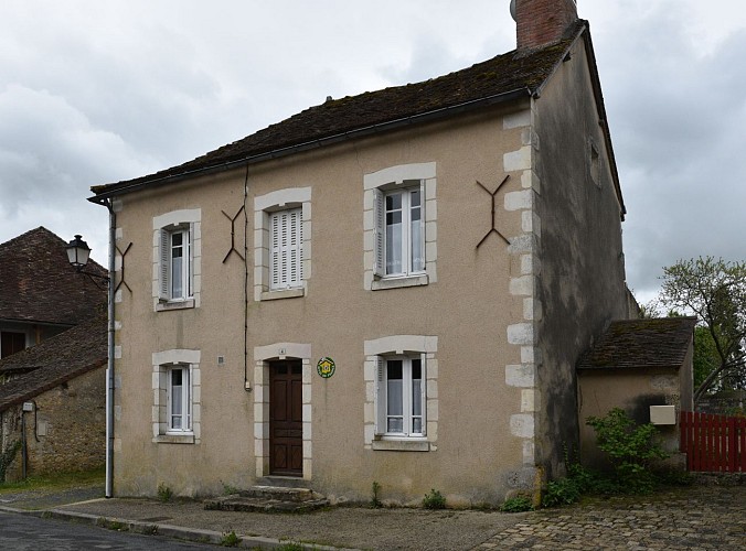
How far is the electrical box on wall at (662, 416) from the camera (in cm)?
1164.8
